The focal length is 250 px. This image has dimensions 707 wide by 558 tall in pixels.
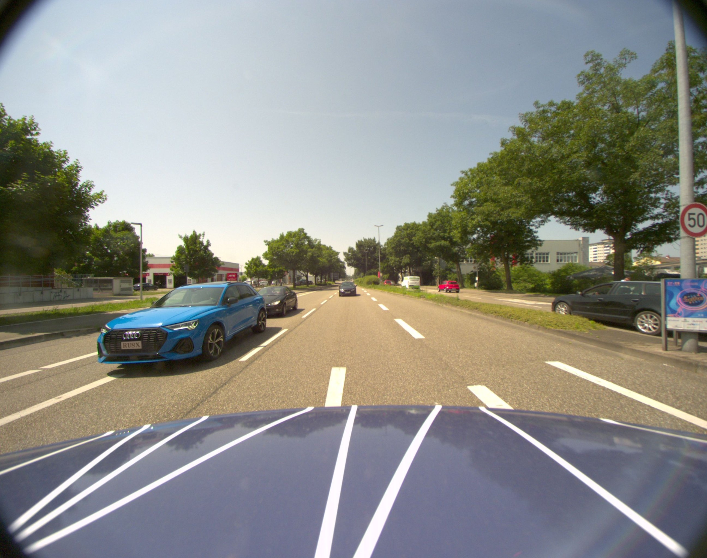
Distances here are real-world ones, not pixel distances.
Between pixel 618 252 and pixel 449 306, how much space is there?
44.8 feet

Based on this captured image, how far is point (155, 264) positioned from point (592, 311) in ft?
230

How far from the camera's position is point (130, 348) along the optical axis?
4133 millimetres

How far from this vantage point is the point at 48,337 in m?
7.84

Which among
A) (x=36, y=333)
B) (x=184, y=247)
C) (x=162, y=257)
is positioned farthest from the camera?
(x=162, y=257)

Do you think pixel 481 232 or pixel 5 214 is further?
pixel 481 232

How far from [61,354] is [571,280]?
126 ft

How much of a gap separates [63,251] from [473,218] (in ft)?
95.2

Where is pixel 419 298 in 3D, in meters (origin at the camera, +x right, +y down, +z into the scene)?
(4.67, 1.23, 17.96)

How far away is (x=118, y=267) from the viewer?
95.2 ft

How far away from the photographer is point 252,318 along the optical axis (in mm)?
7007

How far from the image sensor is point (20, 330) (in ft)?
29.5

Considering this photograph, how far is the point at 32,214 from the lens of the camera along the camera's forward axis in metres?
9.41

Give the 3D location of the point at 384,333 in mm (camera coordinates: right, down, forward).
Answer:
(910, 1590, 7598)

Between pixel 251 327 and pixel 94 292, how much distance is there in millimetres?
24364

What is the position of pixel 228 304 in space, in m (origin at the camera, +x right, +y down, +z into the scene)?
(-3.23, 0.58, 6.35)

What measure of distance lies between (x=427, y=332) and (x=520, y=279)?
42105 mm

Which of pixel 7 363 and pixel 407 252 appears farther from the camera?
pixel 407 252

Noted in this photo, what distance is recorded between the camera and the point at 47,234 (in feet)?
32.8

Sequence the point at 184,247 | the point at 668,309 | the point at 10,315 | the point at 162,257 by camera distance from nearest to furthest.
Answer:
the point at 668,309, the point at 10,315, the point at 184,247, the point at 162,257

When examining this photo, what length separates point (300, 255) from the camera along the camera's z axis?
4436 centimetres

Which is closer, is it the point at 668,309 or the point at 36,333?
the point at 668,309

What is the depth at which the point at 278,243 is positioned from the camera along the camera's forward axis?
4311 centimetres
